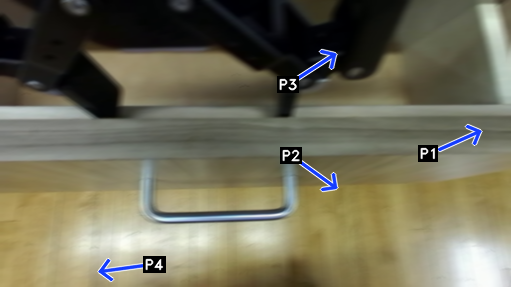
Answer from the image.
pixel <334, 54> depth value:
10.4 cm
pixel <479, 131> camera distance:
15.3 cm
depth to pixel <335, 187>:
95.7 cm
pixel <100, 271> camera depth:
85.5 cm
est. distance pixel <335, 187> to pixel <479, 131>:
83.1 cm
